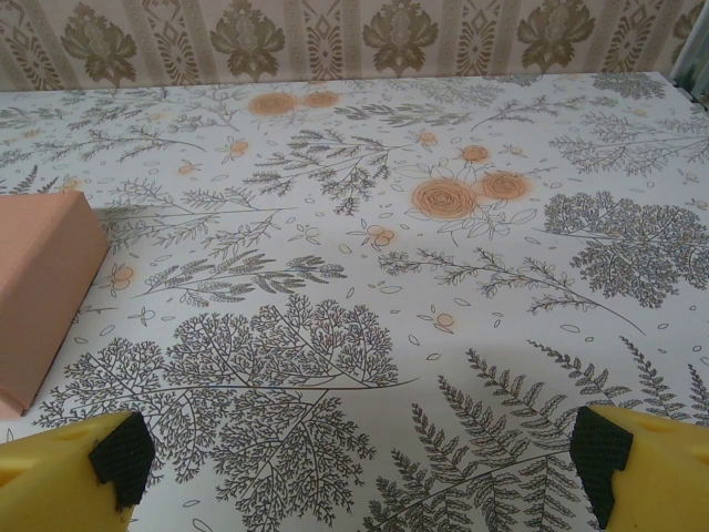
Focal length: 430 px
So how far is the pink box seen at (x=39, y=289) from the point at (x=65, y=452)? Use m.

0.156m

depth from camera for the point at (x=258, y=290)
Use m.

0.227m

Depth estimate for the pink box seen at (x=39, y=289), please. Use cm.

19.3cm

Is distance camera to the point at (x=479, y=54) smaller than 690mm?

yes

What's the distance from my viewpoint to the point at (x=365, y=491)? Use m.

0.160m

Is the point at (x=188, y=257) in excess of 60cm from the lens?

no

